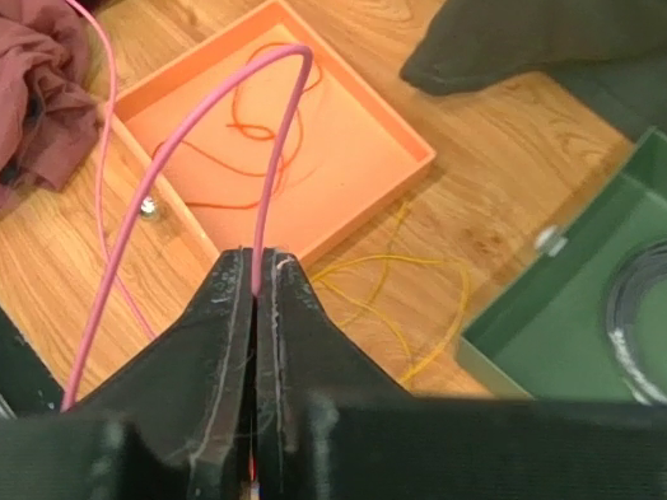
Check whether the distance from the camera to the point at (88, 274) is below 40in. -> yes
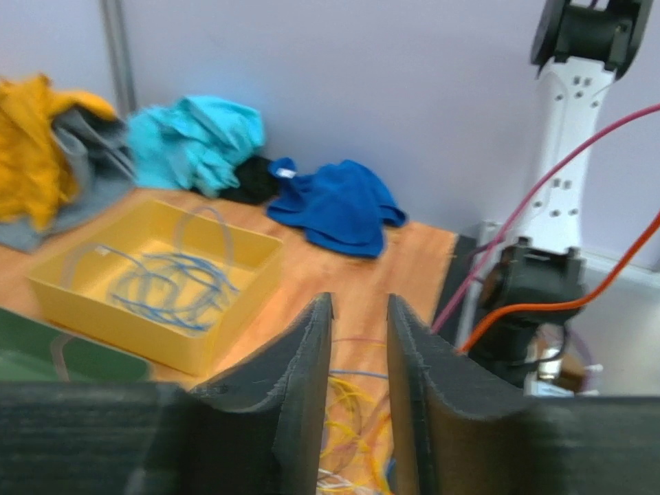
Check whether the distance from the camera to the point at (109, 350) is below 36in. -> yes
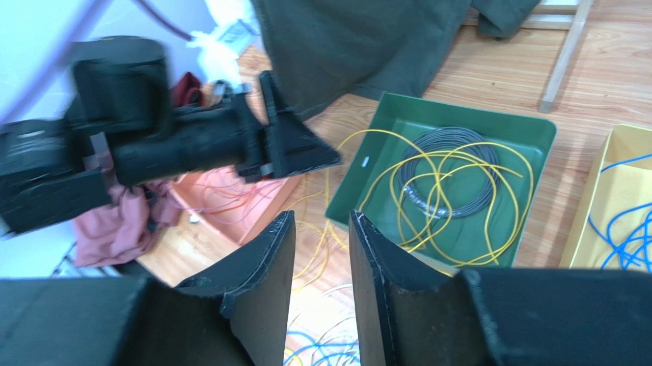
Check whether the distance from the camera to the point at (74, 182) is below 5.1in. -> no
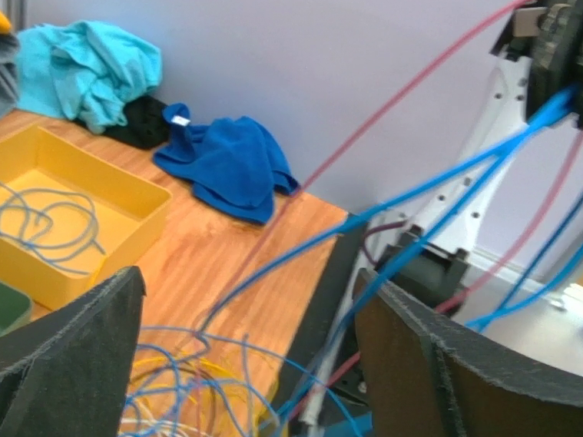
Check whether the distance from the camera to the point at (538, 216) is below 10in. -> no
